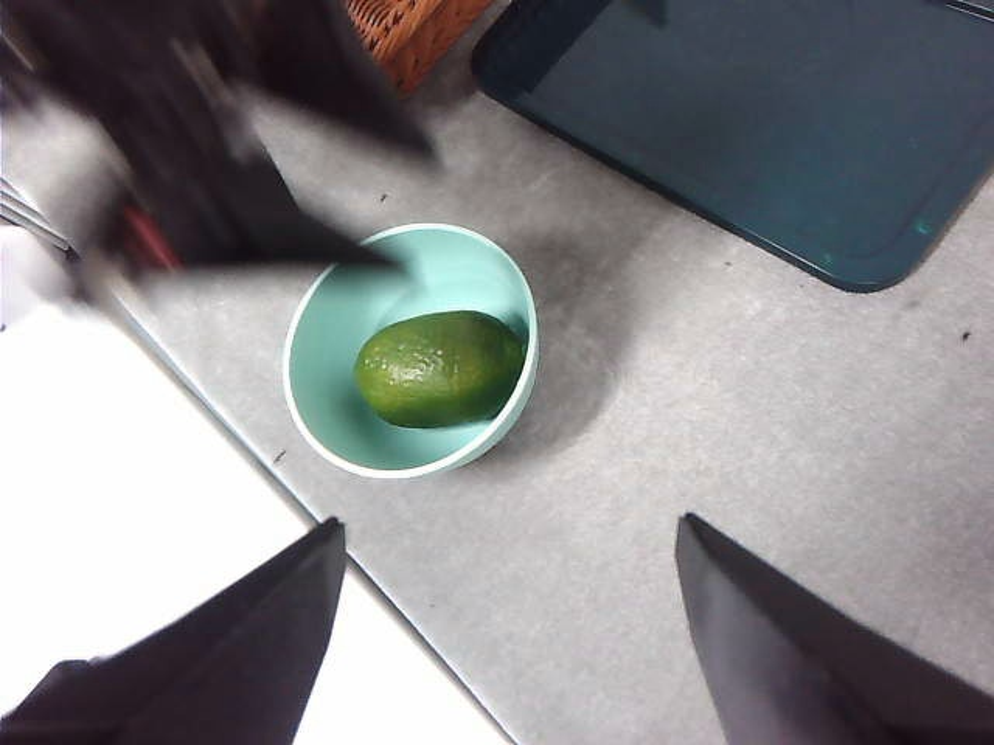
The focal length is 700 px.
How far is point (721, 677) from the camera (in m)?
0.103
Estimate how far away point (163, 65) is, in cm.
17.0
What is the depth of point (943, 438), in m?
0.287
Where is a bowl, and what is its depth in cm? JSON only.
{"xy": [319, 390], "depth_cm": 32.9}
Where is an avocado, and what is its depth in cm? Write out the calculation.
Location: (438, 368)
Opposite edges: (439, 312), (439, 427)
Apparent span = 427 - 312 = 115 px
Real span ≈ 5.3 cm
Distance from the camera = focal length × real span / apparent span = 700 × 5.3 / 115 = 32.3 cm
